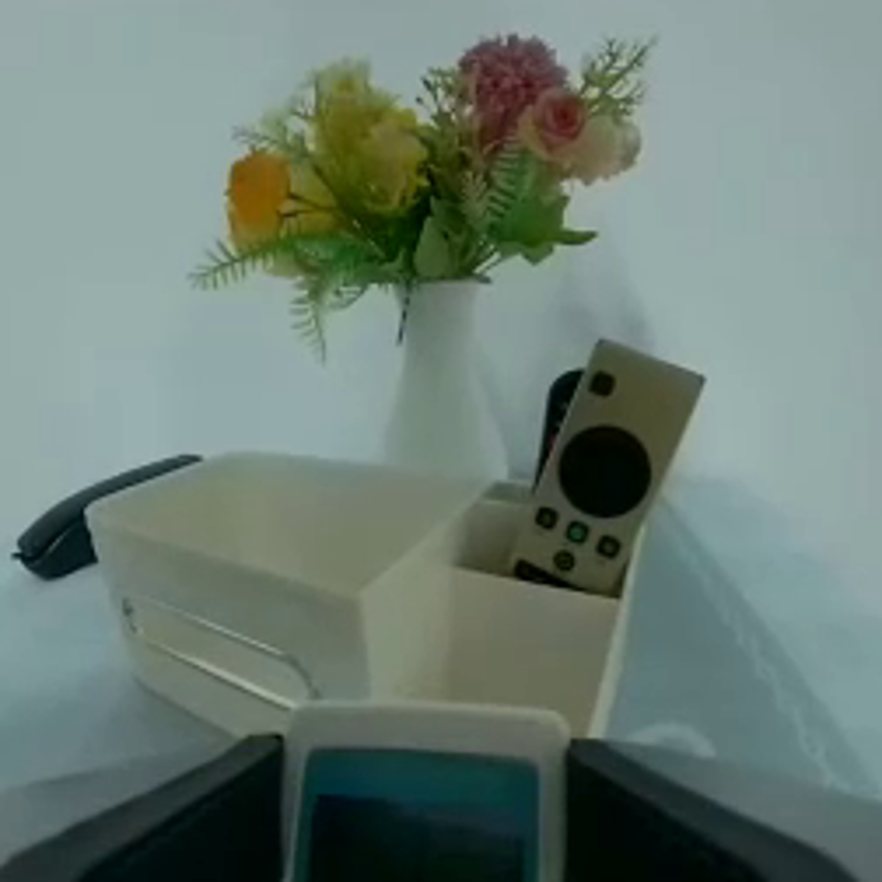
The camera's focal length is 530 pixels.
To grasp the cream remote control at x=614, y=456, what opening width is needed, in centimetres? Reply in plain English.
I'd put it at 4.1 centimeters.
How big is the cream remote control at x=614, y=456 along its longest side, in centimetres? Reply in plain English.
I'd say 9.1 centimeters.
Could you estimate how far the cream remote control at x=614, y=456 is from the camera, in centimetres? Reply in plain English.
18.6 centimeters.
